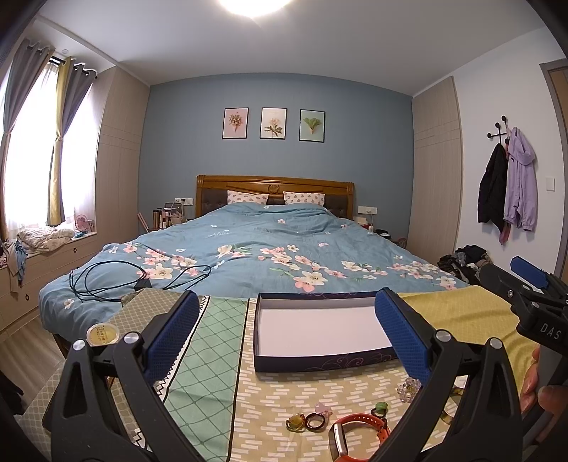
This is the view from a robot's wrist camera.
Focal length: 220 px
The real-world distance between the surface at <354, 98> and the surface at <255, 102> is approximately 1.22 metres.
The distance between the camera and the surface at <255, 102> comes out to 2.28 metres.
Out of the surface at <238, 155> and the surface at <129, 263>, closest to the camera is the surface at <129, 263>.
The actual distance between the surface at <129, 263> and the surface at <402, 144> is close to 2.98 metres.
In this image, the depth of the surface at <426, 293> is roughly 0.46 metres.
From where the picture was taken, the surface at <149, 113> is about 2.24 metres away.
